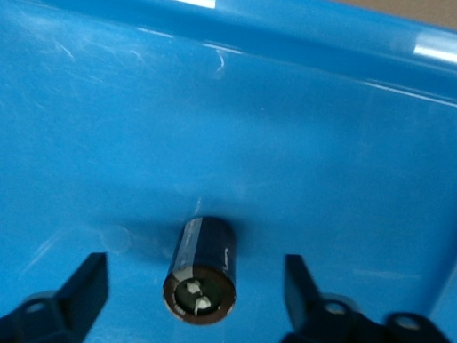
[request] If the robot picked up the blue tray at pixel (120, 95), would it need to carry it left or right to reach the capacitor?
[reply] Right
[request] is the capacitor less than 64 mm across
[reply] Yes
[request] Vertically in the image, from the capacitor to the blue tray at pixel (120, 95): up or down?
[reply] Up
